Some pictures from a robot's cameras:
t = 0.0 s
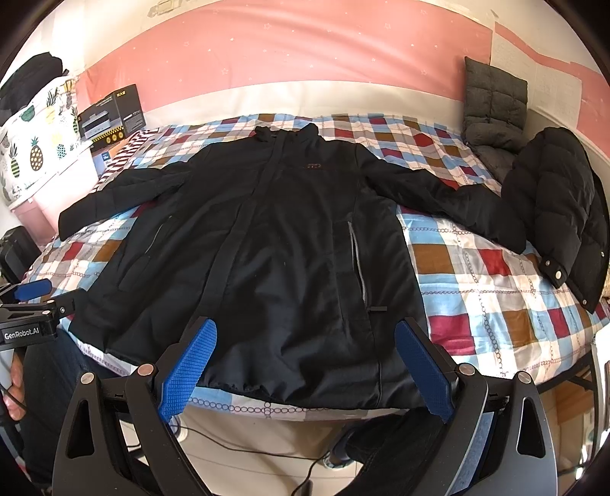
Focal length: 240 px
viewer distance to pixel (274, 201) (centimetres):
40.3
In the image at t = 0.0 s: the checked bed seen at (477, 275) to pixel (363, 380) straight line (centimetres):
29.0
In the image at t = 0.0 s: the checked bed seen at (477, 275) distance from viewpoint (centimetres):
32.7
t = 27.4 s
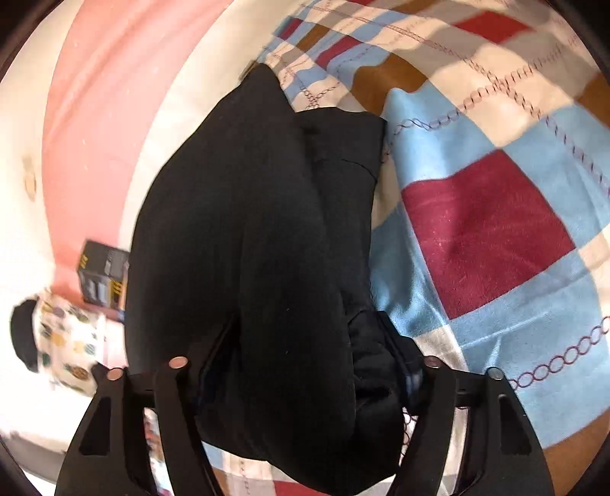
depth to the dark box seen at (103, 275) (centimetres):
78.4
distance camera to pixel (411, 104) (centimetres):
12.7
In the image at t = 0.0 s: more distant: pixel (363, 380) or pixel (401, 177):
pixel (401, 177)
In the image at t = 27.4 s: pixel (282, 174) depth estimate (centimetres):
11.6
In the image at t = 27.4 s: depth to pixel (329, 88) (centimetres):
21.4
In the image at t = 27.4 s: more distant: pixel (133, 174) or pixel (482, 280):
pixel (133, 174)
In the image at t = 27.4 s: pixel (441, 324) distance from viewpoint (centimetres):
8.9
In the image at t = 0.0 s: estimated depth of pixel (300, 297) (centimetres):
28.4
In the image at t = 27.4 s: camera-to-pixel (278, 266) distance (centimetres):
9.8
